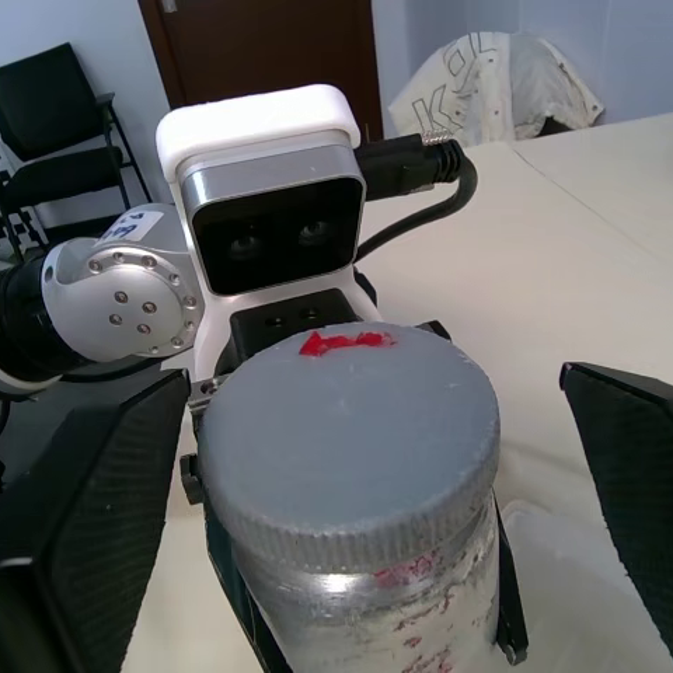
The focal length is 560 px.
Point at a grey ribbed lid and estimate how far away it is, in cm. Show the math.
Position in the image: (348, 459)
Endpoints: (199, 447), (497, 447)
Apparent size = 497 - 199 = 298 px
Physical size ≈ 4.7 cm
Distance from the camera = focal length * physical size / apparent size = 560 * 4.7 / 298 = 8.8 cm
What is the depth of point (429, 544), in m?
0.077
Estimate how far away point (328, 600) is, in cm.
7.9
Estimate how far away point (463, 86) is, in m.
1.380
